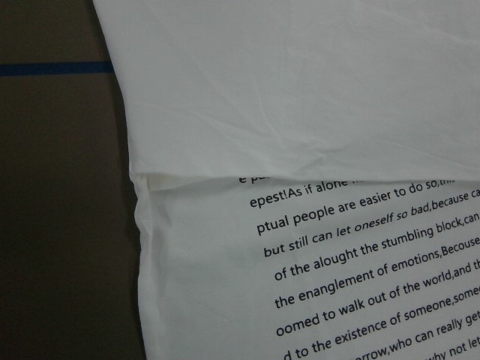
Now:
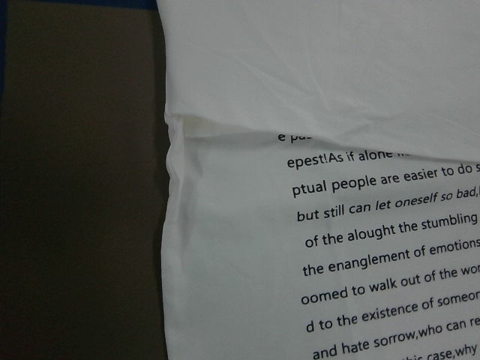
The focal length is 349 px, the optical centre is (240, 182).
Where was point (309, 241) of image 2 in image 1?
[278, 274]
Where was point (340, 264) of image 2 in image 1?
[310, 292]
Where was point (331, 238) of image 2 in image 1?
[298, 268]
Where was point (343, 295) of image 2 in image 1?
[315, 322]
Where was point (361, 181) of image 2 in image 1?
[320, 211]
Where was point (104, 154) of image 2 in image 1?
[75, 218]
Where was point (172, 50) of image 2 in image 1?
[129, 112]
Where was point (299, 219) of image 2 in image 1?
[266, 255]
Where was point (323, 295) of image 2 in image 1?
[297, 324]
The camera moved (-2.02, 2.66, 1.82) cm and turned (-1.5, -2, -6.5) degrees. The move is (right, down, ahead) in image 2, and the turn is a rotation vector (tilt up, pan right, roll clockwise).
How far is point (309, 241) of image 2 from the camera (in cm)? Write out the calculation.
Match in image 1: (278, 274)
Lens distortion: small
Without the rotation = (278, 274) rotated by (1.5, 2, 6.5) degrees = (280, 269)
Shift in x = 280 − 309 = -29 px
Pixels from centre = 280 − 240 = 40 px
Depth = (focal length × move right − pixels from centre × move ahead) / shift = (349 × (-2.02) − 40 × 1.82) / (-29) = (-704.98 − 72.8) / (-29) = -777.78 / (-29) = 26.8 cm
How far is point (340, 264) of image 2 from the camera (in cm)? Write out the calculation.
Match in image 1: (310, 292)
Lens distortion: small
Without the rotation = (310, 292) rotated by (1.5, 2, 6.5) degrees = (310, 291)
Shift in x = 310 − 340 = -30 px
Pixels from centre = 310 − 240 = 70 px
Depth = (focal length × move right − pixels from centre × move ahead) / shift = (349 × (-2.02) − 70 × 1.82) / (-30) = (-704.98 − 127.4) / (-30) = -832.38 / (-30) = 27.7 cm
